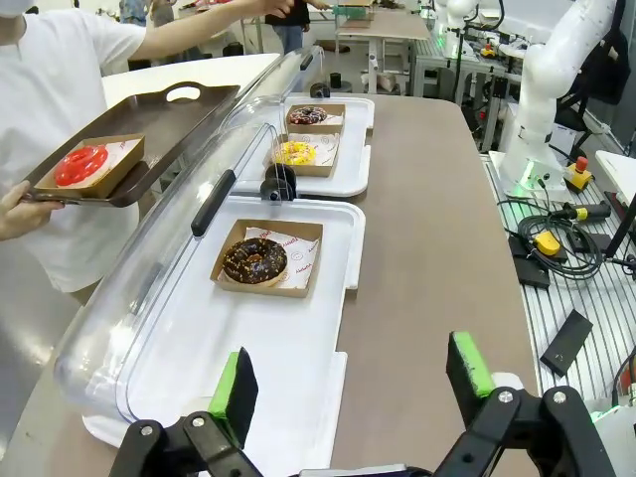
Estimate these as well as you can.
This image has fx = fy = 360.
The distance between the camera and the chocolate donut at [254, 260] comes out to 20 inches.
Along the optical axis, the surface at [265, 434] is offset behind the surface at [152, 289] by 3 inches.
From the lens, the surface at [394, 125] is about 34 inches away.
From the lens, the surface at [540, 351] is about 22 inches away.
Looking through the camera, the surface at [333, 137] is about 31 inches away.
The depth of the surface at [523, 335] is 17 inches.
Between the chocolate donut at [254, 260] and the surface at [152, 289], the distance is 9 inches.
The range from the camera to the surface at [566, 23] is 23 inches.
